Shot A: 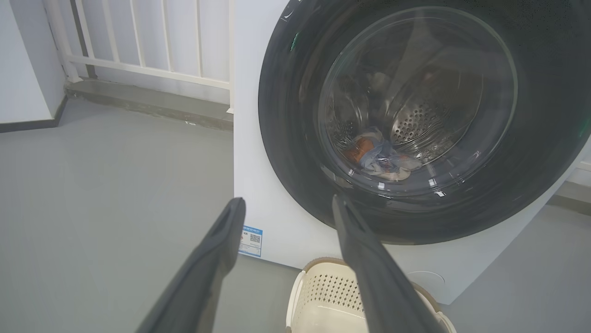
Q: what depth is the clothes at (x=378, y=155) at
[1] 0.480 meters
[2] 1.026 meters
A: [1] 0.480 meters
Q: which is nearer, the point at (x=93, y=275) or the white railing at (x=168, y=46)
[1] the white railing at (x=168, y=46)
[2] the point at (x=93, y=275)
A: [2] the point at (x=93, y=275)
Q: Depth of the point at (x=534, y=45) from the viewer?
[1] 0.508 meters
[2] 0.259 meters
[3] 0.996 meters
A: [2] 0.259 meters
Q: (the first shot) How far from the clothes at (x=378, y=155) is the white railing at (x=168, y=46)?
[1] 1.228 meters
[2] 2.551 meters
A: [1] 1.228 meters
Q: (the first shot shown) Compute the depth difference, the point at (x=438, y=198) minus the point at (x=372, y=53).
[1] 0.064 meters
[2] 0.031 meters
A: [1] 0.064 meters
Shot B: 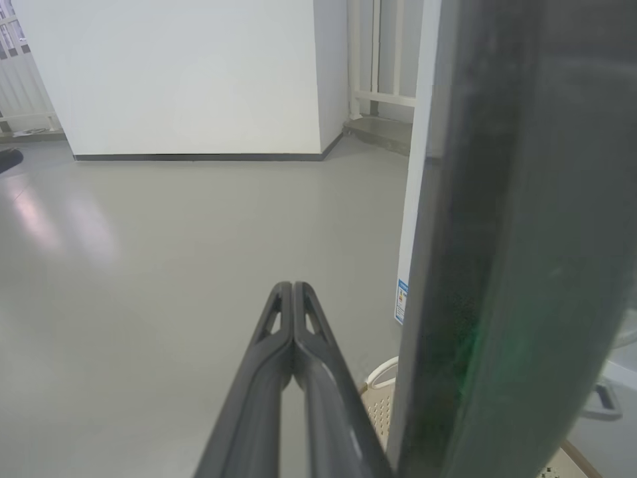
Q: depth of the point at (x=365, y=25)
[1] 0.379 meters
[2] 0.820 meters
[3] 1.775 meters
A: [3] 1.775 meters
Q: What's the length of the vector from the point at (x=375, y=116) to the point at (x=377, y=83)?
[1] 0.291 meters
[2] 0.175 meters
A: [2] 0.175 meters
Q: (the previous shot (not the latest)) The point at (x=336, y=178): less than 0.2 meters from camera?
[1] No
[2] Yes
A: [1] No
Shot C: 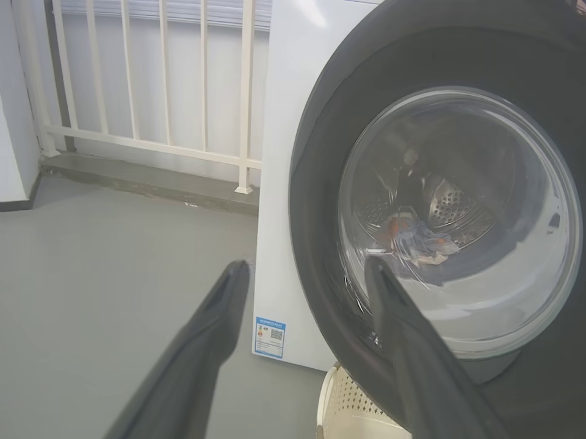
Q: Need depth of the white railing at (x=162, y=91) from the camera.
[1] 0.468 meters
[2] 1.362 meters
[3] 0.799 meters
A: [2] 1.362 meters
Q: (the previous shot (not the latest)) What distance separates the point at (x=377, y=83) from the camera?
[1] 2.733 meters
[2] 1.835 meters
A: [2] 1.835 meters
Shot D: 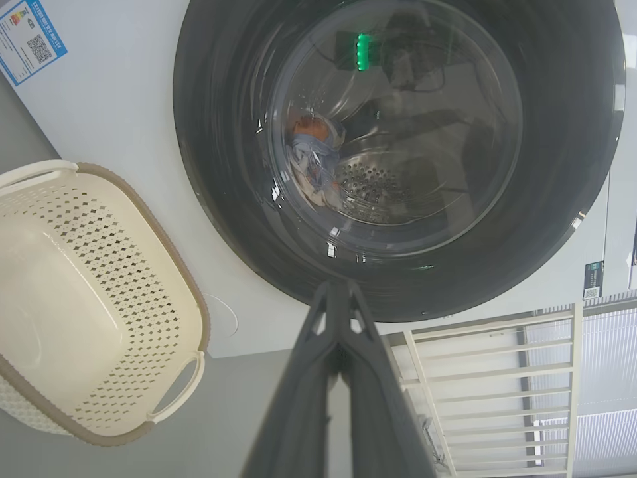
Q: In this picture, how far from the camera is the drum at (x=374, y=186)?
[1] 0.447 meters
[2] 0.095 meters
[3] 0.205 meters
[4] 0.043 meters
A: [1] 0.447 meters
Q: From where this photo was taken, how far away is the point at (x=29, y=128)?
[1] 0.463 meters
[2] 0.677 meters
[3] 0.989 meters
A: [1] 0.463 meters
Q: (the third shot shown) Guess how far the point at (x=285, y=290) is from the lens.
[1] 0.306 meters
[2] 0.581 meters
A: [2] 0.581 meters
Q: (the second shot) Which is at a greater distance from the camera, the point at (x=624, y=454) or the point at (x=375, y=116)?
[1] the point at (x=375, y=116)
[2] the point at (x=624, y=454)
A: [1] the point at (x=375, y=116)
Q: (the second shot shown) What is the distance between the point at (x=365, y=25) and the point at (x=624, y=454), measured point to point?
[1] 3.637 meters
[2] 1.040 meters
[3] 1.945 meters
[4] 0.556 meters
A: [3] 1.945 meters
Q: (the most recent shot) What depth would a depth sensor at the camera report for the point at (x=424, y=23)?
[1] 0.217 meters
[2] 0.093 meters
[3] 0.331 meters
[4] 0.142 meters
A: [3] 0.331 meters
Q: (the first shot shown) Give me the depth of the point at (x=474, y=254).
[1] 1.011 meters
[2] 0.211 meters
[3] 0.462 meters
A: [3] 0.462 meters
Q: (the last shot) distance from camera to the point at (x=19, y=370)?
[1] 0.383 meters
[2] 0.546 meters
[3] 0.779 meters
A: [1] 0.383 meters
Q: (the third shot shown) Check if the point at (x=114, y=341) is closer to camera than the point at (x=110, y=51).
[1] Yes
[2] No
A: [1] Yes
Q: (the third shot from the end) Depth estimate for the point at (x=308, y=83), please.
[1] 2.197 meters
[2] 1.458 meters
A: [2] 1.458 meters
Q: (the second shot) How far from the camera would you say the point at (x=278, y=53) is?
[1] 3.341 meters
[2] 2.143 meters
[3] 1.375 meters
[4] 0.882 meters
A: [3] 1.375 meters
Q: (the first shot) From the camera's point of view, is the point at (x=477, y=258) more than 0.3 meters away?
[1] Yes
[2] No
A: [1] Yes
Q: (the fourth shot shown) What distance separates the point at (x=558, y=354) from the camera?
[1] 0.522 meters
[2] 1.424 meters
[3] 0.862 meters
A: [2] 1.424 meters
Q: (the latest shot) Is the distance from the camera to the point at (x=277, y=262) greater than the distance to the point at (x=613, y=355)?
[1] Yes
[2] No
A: [2] No
